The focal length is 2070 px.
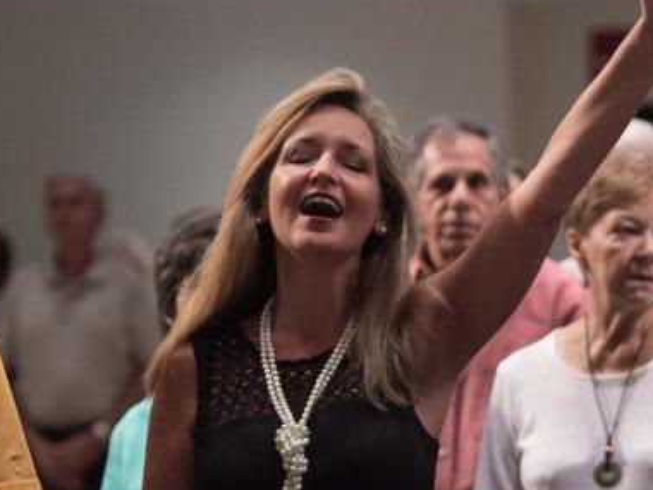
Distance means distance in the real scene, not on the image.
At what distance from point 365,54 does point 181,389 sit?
622 cm

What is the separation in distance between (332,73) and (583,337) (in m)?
0.81

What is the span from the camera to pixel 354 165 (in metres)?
2.84

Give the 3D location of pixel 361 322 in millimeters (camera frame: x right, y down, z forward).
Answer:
(47, 103, 2759)

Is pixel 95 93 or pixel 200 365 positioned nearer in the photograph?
pixel 200 365

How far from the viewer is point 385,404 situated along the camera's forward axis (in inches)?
105

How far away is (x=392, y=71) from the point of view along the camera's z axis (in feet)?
29.1

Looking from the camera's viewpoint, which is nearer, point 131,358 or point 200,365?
point 200,365

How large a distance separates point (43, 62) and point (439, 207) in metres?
5.08

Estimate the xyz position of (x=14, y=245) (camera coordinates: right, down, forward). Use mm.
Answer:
(-1374, 0, 9231)

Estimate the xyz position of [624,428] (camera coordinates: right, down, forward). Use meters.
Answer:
(0.48, 0.30, 3.31)

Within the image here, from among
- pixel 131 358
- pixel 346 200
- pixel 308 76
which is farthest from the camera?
pixel 308 76

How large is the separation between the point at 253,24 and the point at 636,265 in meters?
5.74

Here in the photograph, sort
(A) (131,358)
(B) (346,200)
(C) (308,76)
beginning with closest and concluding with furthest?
(B) (346,200), (A) (131,358), (C) (308,76)

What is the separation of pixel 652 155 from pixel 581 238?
0.65 feet

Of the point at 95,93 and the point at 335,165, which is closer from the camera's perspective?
the point at 335,165

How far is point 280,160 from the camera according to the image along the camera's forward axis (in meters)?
2.85

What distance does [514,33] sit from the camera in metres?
9.08

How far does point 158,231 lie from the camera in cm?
902

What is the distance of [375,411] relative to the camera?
2.67 meters

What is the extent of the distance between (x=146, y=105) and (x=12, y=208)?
2.46 ft

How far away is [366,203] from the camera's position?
2806mm

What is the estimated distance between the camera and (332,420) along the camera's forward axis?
2.66 metres
